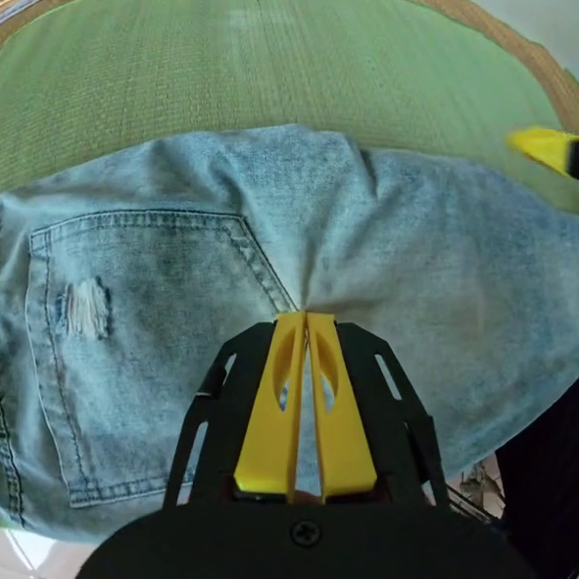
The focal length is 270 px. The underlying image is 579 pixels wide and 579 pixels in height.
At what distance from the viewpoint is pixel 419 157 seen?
28.9 cm

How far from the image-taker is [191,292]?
0.211 meters

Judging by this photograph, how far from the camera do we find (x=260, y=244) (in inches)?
9.01

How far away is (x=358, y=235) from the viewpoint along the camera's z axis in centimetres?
25.0

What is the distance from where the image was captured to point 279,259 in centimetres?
22.8

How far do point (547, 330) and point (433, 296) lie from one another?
0.238 meters

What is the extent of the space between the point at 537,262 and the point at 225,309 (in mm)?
418

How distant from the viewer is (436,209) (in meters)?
0.282

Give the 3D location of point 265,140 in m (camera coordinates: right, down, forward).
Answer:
(-0.023, -0.136, 0.236)

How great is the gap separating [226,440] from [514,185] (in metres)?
0.474

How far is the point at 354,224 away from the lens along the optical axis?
25.0 centimetres

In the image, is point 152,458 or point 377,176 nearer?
point 152,458

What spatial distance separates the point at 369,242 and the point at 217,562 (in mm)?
256

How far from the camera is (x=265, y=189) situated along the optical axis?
231 millimetres

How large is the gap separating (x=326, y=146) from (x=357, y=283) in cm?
13.4

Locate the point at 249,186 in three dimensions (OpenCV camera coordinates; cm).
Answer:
(-3.5, -8.9, 23.0)

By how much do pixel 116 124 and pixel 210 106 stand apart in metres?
0.102

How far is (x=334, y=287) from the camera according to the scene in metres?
0.239

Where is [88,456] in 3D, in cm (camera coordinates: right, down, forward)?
(-18.0, 13.6, 17.5)
